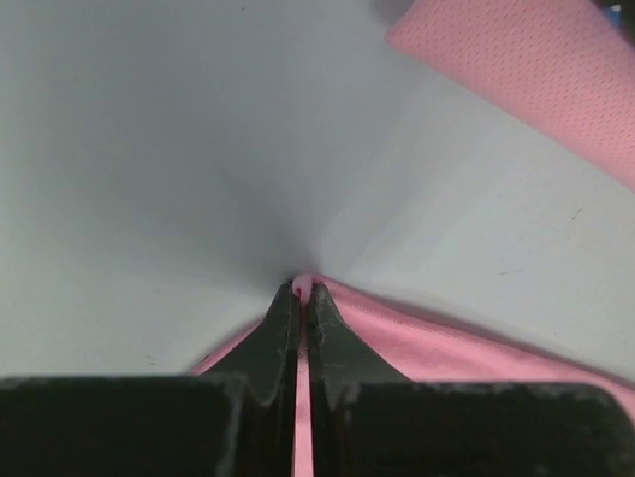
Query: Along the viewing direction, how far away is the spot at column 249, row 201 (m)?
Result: Approx. 0.131 m
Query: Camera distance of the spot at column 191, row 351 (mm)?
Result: Approx. 165 mm
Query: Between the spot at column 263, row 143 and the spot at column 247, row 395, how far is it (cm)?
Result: Approx. 9.1 cm
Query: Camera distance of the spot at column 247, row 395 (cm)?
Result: Approx. 3.9 cm
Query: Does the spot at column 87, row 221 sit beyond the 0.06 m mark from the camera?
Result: Yes
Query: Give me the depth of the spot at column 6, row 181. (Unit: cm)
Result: Approx. 12.0 cm
